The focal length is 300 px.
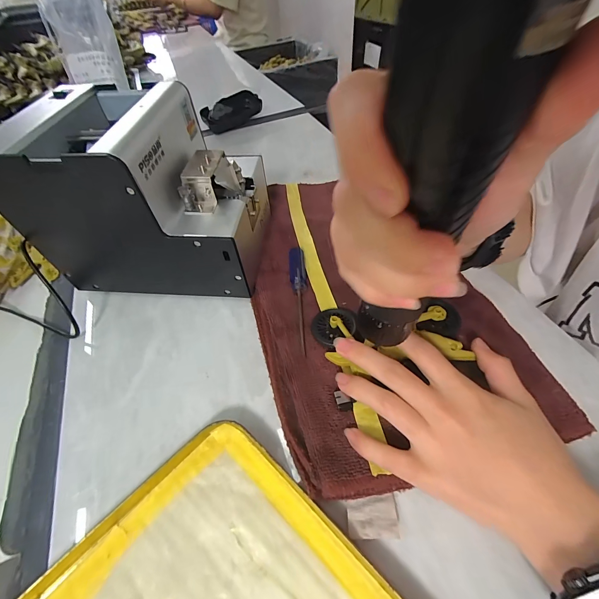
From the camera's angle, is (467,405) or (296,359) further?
(296,359)

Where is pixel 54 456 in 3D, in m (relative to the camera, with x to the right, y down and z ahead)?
(-0.178, 0.114, 0.220)

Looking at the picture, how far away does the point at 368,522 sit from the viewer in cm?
17.7

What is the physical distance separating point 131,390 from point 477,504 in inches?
9.73

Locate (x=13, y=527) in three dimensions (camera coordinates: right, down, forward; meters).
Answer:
(-0.183, 0.146, 0.193)

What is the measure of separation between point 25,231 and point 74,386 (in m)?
0.135

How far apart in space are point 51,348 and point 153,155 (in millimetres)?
198

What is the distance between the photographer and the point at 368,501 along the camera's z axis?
7.33 inches

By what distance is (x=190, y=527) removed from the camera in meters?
0.184

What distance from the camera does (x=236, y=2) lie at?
1.370 m

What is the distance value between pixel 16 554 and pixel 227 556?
5.15 inches

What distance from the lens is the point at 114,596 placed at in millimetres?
167

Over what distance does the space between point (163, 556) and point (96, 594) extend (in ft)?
0.122

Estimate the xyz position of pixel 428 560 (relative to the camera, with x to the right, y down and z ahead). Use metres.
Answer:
(0.073, 0.148, 0.171)

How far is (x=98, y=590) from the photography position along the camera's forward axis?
0.553 ft

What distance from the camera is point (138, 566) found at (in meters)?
0.174

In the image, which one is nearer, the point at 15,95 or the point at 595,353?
the point at 595,353

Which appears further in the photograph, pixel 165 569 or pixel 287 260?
pixel 287 260

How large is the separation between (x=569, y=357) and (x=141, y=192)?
0.353 metres

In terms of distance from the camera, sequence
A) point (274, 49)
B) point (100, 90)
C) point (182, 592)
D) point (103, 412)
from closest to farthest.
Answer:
point (182, 592) < point (103, 412) < point (100, 90) < point (274, 49)

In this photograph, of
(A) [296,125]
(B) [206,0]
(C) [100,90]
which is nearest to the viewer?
(C) [100,90]

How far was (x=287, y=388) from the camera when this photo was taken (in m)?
0.231

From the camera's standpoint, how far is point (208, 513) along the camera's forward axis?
0.188 meters
